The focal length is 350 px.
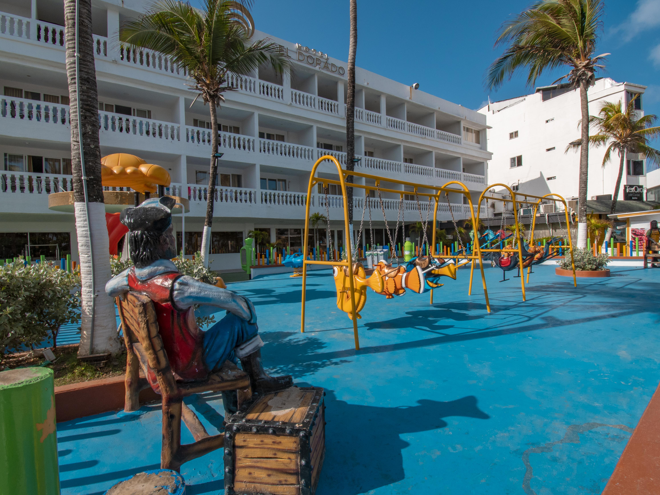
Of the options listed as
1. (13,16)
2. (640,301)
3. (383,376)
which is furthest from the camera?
(13,16)

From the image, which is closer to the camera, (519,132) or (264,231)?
(264,231)

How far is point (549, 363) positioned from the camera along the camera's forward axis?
3.82 m

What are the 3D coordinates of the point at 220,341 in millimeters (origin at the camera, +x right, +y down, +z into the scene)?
(-664, 574, 2148)

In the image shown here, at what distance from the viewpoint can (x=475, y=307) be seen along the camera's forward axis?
6883mm

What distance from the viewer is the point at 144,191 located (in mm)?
6217

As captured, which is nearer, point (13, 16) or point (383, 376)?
point (383, 376)

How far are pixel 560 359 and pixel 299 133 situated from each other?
1707 cm

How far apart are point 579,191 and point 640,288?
592cm

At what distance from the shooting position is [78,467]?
2.27 m

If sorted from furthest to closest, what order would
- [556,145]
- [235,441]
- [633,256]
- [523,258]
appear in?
[556,145]
[633,256]
[523,258]
[235,441]

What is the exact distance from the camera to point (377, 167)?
19111 mm

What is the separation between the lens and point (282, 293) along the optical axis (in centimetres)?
937

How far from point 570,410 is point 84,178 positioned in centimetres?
486

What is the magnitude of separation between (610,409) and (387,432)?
73.1 inches

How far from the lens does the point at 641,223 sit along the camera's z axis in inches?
651

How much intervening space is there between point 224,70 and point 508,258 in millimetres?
8975

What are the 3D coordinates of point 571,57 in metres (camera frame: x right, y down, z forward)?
(8.15, -6.40, 11.51)

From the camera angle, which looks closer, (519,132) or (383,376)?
(383,376)

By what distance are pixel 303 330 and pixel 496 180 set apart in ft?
106

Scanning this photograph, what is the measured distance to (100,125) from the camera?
10760 millimetres

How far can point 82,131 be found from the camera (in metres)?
3.56

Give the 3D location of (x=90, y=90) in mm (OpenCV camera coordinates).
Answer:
(-2483, -1630, 3724)
